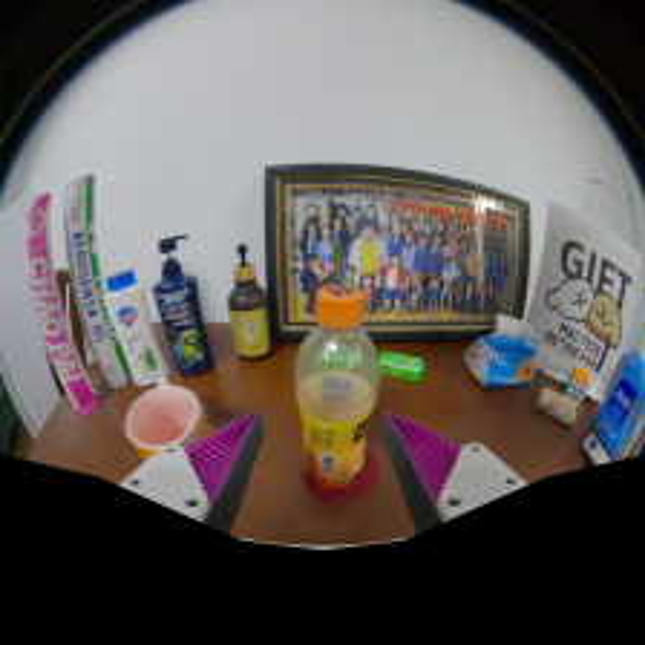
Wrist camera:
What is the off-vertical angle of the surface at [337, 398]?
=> 6°
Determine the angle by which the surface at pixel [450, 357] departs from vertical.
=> 90°
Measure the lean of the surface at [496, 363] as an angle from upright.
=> 22°
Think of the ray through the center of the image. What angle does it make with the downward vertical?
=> 64°
